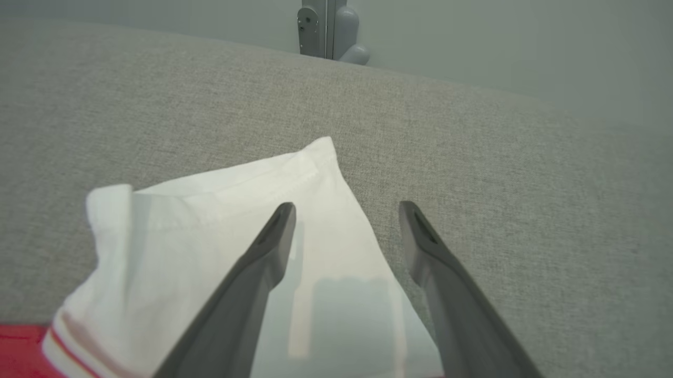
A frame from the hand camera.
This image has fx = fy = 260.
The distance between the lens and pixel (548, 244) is 138 mm.
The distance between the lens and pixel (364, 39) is 416 mm.
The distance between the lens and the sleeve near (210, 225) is 126 mm.
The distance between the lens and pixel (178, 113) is 153 mm.
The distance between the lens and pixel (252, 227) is 127 mm.
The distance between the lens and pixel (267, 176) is 139 mm.
